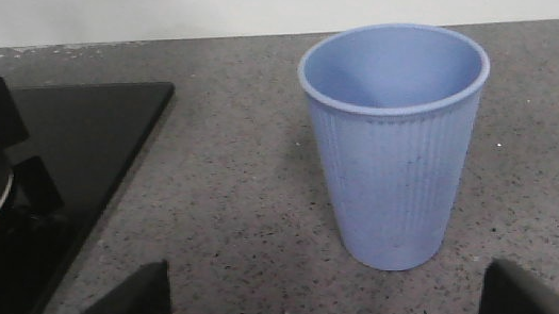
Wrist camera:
Looking at the picture, what's the actual width of the pale-blue cylindrical plastic container? Answer: 68 millimeters, roughly.
In this picture, how far from the camera is the pale-blue cylindrical plastic container? Answer: Somewhere near 262 millimeters.
How far does the pale-blue cylindrical plastic container extend at its longest? Answer: Looks like 116 millimeters.
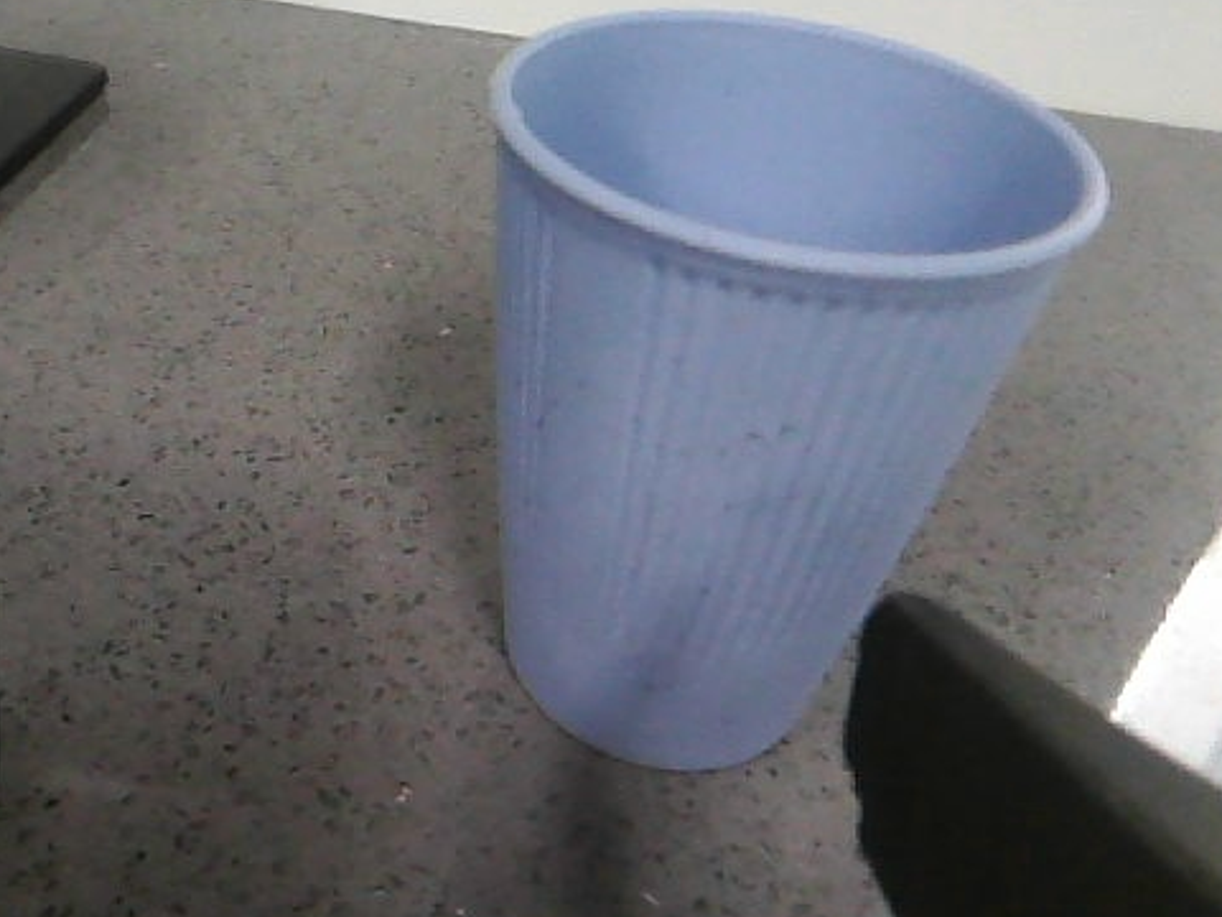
Looking at the picture, what's the actual width of the cup? Answer: 67 millimeters, roughly.
In this picture, how far from the camera is the cup? Answer: Somewhere near 152 millimeters.
How far does the cup extend at its longest? Answer: Looks like 108 millimeters.
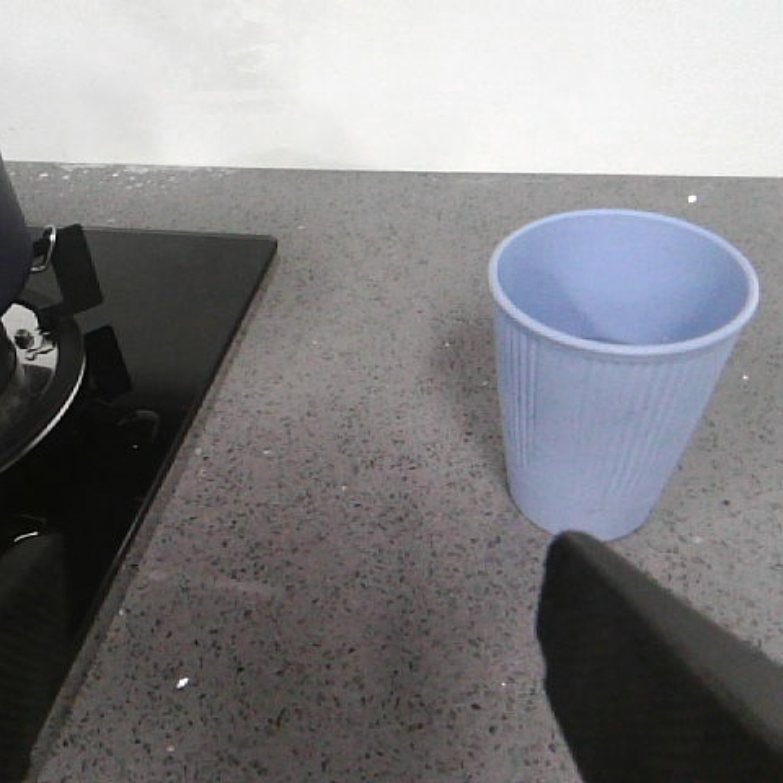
In this picture, how far from the camera is the cup? Answer: Somewhere near 290 millimeters.
